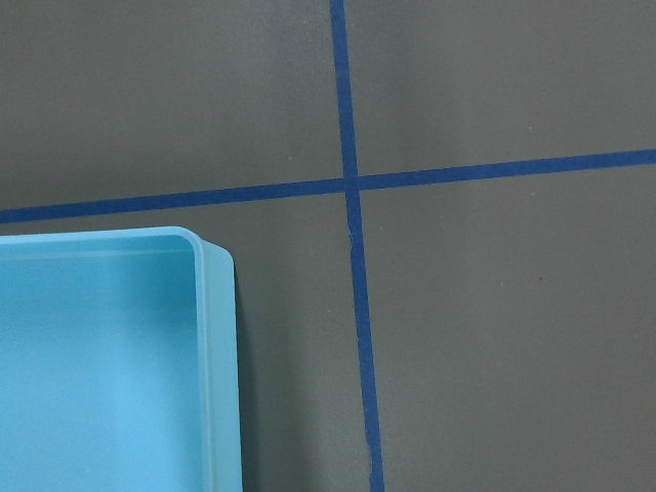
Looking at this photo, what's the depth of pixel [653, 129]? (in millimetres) 336 millimetres, roughly.
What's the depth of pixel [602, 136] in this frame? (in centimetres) Around 33.7 centimetres.
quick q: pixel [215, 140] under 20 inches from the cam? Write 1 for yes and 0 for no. 1
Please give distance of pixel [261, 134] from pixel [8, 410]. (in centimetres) 27.2 centimetres
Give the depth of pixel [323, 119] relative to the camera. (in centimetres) Roughly 34.4 centimetres.
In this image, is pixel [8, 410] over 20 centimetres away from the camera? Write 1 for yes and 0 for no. 1
